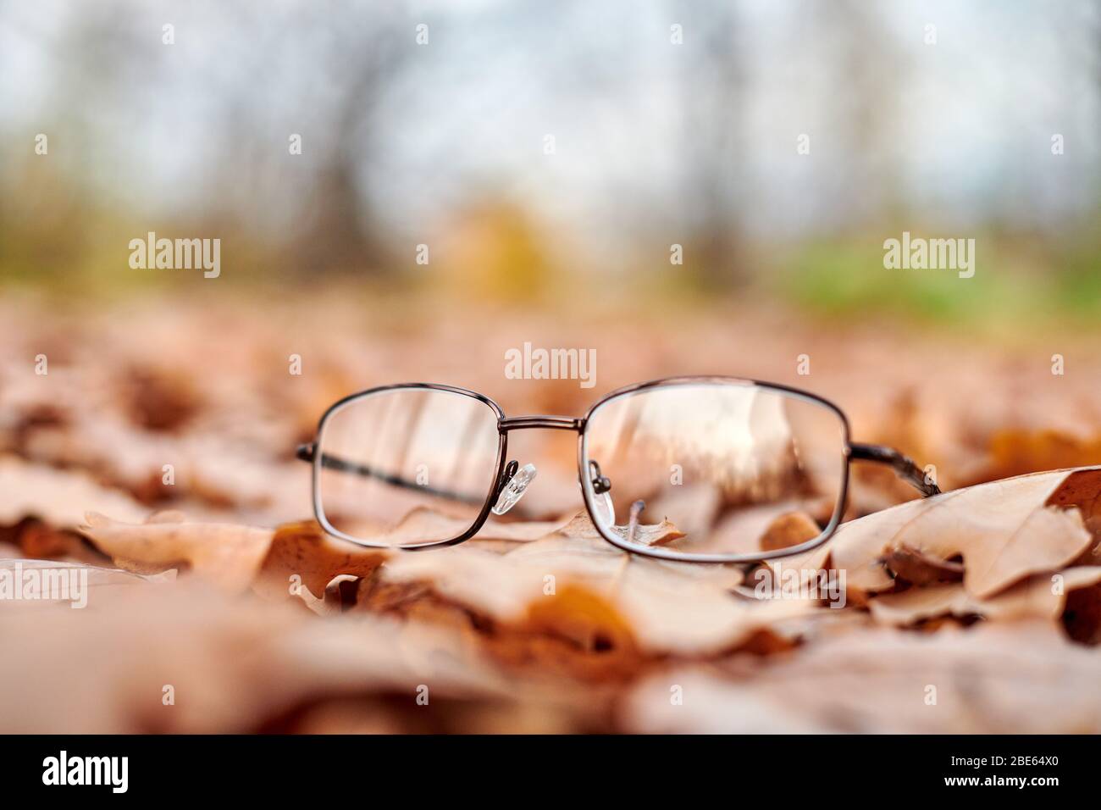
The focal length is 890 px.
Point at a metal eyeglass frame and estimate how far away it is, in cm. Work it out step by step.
Location: (595, 482)
Endpoints: (301, 455), (939, 490)
Apparent span = √((939 − 301)² + (490 − 455)²) = 639 px
Actual span ≈ 14.9 cm
Depth = focal length × actual span / apparent span = 890 × 14.9 / 639 = 20.8 cm
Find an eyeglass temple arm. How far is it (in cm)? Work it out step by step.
Location: (378, 474)
Endpoints: (294, 452), (481, 502)
Apparent span = √((481 − 294)² + (502 − 452)²) = 194 px
Actual span ≈ 5.2 cm
Depth = focal length × actual span / apparent span = 890 × 5.2 / 194 = 23.9 cm
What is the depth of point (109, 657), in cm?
11.9
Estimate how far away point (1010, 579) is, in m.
0.141
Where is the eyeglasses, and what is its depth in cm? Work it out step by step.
Location: (623, 465)
Endpoints: (297, 452), (936, 487)
Apparent span = √((936 − 297)² + (487 − 452)²) = 640 px
Actual span ≈ 15.4 cm
Depth = focal length × actual span / apparent span = 890 × 15.4 / 640 = 21.4 cm
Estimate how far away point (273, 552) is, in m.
0.178
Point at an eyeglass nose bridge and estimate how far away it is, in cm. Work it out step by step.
Location: (539, 424)
Endpoints: (496, 424), (583, 424)
Apparent span = 583 − 496 = 87 px
Actual span ≈ 2.2 cm
Depth = focal length × actual span / apparent span = 890 × 2.2 / 87 = 22.5 cm
